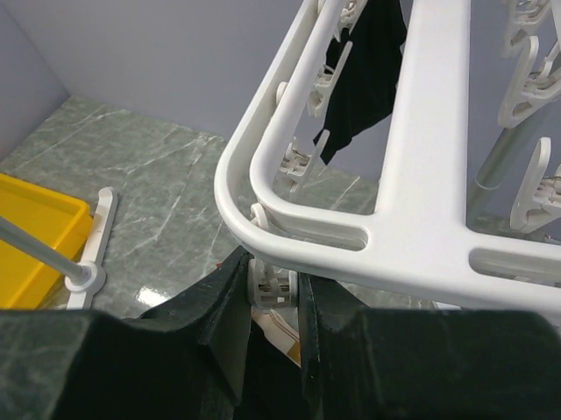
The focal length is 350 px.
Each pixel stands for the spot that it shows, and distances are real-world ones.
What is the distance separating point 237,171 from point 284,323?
0.451 m

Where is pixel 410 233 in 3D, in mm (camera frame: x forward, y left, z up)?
(100, -36, -7)

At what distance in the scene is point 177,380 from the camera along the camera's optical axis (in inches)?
2.28

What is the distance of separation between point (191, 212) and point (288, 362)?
1.082 ft

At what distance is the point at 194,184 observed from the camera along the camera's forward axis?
27.55 inches

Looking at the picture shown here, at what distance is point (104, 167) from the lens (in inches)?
29.44

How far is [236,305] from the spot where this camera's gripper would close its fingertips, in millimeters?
48

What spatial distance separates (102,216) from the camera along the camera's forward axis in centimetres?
65.5

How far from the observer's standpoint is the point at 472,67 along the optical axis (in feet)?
1.409

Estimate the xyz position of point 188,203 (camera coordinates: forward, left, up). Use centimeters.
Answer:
(67.5, 19.2, 0.9)

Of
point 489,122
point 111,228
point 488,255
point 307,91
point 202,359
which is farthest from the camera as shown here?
point 111,228

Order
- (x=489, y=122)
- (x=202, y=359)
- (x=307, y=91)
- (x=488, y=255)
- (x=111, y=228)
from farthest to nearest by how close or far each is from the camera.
(x=111, y=228) → (x=489, y=122) → (x=307, y=91) → (x=488, y=255) → (x=202, y=359)

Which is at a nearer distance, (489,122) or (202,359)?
(202,359)

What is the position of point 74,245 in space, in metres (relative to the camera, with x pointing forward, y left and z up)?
(0.615, 0.382, -0.067)

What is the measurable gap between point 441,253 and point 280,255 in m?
0.046

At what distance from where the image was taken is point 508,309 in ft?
0.292

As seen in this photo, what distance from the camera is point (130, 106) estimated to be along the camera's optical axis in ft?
2.739

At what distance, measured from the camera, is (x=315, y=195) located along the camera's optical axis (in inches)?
25.88

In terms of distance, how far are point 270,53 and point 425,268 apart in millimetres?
524

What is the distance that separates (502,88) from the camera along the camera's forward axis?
43.2cm

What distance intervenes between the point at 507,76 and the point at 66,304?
0.749m

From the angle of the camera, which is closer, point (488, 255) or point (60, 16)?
point (488, 255)

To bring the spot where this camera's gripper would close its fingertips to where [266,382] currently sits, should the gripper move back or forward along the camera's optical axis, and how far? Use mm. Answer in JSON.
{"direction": "forward", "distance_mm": 346}

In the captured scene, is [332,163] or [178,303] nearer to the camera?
[178,303]

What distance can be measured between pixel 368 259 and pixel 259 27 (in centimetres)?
50.9

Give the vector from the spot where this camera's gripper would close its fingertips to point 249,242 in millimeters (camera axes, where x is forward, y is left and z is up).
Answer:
(-43, 6, 8)

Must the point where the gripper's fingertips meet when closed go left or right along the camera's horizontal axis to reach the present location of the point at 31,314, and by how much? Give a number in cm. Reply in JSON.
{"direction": "left", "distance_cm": 2.0}
